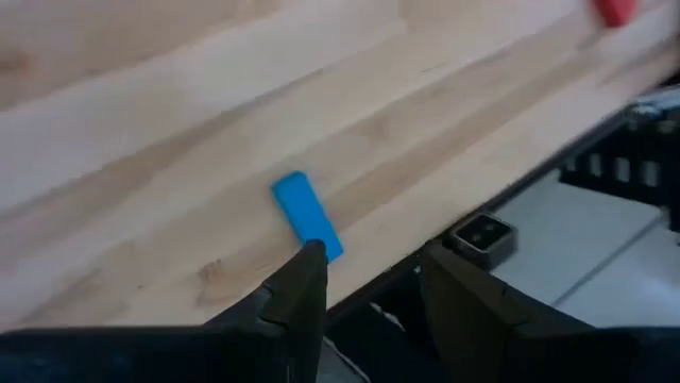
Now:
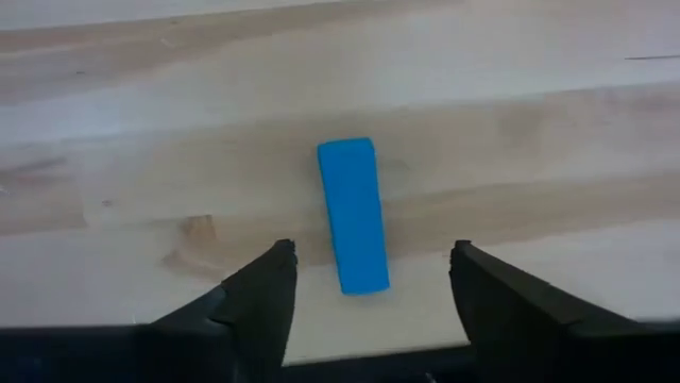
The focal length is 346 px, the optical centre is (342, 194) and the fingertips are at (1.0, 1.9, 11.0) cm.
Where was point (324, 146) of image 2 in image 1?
[277, 185]
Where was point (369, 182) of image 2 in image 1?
[310, 196]
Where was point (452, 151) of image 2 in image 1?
[348, 157]
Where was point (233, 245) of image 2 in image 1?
[239, 273]
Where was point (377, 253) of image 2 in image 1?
[330, 234]
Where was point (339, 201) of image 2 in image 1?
[297, 214]
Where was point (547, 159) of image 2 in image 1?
[399, 140]
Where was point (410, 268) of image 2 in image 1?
[351, 234]
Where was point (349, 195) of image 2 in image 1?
[302, 208]
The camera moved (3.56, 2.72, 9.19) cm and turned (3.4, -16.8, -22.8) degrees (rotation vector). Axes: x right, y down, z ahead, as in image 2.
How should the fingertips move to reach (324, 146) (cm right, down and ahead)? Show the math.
Same point in image 1: (277, 185)
Lens distortion: small
Corrected for the turn = (277, 185) rotated by (-3.4, 16.8, 22.8) degrees = (381, 201)
Shift in x = 381 - 324 = 57 px
Pixels from centre = 381 - 342 = 39 px
Depth = (focal length * move right - pixels from centre * move ahead) / shift = (346 * 3.56 - 39 * 9.19) / 57 = (1231.76 - 358.41) / 57 = 873.35 / 57 = 15.3 cm
Right of the camera = (x - centre x) * depth / focal length = (324 - 342) * 15.3 / 346 = -0.8 cm
Down from the camera = (y - centre y) * depth / focal length = (146 - 194) * 15.3 / 346 = -2.1 cm
Offset = (right, down, depth) - fingertips = (-0.8, -2.1, 15.3) - (1.0, 1.9, 11.0) = (-1.8, -4.0, 4.3) cm
Between the fingers? no
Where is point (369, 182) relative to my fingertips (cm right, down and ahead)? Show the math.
Same point in image 1: (310, 196)
Lens distortion: small
Corrected for the turn = (310, 196) rotated by (-3.4, 16.8, 22.8) degrees = (407, 224)
Shift in y = 224 - 182 = 42 px
Pixels from centre = 224 - 194 = 30 px
Depth = (focal length * move down - pixels from centre * move ahead) / shift = (346 * 2.72 - 30 * 9.19) / 42 = (941.12 - 275.7) / 42 = 665.42 / 42 = 15.8 cm
Right of the camera = (x - centre x) * depth / focal length = (369 - 342) * 15.8 / 346 = 1.2 cm
Down from the camera = (y - centre y) * depth / focal length = (182 - 194) * 15.8 / 346 = -0.5 cm
Offset = (right, down, depth) - fingertips = (1.2, -0.5, 15.8) - (1.0, 1.9, 11.0) = (0.2, -2.4, 4.8) cm
Between the fingers? no
